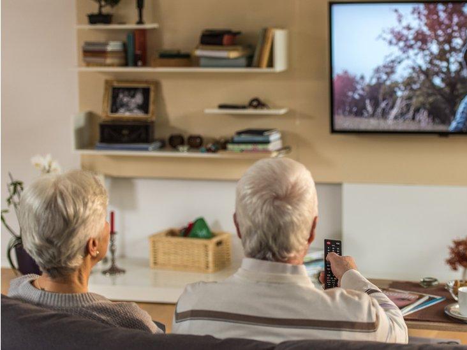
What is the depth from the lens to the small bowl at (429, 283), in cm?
323.4
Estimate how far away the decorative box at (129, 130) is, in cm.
498.0
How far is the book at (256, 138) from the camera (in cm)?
474.6
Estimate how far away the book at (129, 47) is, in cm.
496.1
